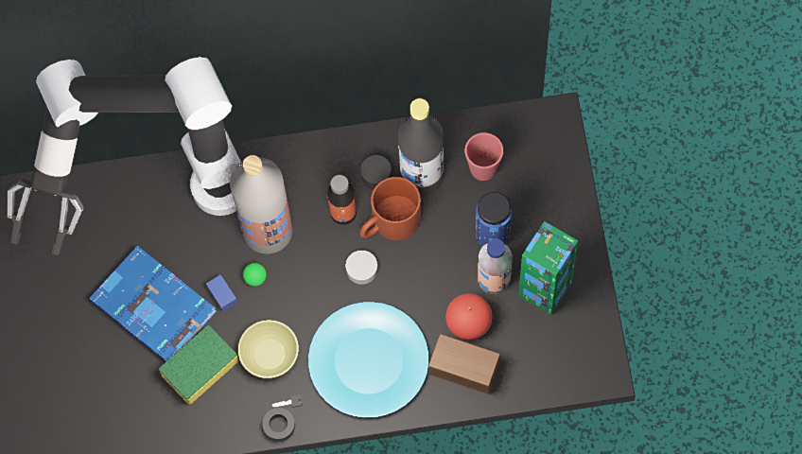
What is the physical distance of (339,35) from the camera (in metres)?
4.21

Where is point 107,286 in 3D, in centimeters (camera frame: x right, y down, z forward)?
(-50.8, 10.2, 379.4)

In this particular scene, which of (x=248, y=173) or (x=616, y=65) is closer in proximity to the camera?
(x=248, y=173)

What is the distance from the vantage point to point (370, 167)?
151.37 inches

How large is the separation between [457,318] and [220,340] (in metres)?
0.41

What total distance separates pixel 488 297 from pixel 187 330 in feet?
1.71

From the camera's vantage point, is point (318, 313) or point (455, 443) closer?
point (318, 313)

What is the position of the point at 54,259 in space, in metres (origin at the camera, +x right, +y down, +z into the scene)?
(-0.606, 0.057, 3.831)

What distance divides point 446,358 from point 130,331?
1.795 ft

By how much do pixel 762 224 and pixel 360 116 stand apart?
912 mm

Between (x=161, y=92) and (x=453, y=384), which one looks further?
(x=453, y=384)

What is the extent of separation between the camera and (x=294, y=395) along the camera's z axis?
3732mm

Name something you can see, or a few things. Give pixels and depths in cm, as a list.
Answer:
- block (221, 292): 377.9 cm
- bottle (421, 148): 367.2 cm

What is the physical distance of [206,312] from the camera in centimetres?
377.3

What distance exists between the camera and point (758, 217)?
187.37 inches

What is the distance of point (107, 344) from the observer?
3.77 metres

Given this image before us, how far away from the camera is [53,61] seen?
4.14 meters

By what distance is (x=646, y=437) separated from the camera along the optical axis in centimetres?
459.5
